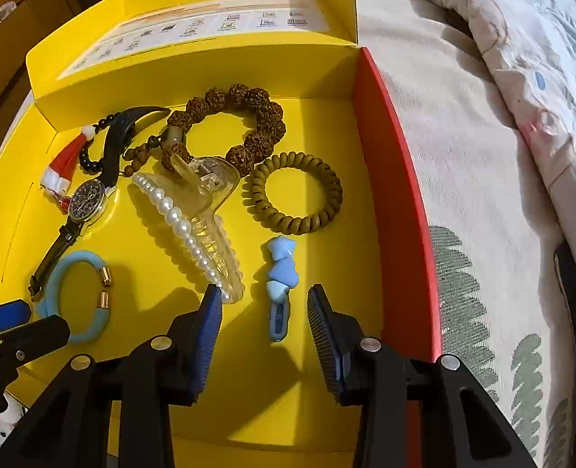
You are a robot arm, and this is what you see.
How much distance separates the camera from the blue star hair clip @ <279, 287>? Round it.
0.14 metres
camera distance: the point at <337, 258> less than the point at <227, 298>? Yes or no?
no
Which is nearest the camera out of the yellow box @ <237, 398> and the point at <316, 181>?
the yellow box @ <237, 398>
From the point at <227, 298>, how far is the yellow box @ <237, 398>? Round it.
0.06 metres
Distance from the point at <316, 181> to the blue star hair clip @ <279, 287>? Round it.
0.08 metres
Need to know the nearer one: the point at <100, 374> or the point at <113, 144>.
the point at <100, 374>
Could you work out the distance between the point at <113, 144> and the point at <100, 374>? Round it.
0.17 metres
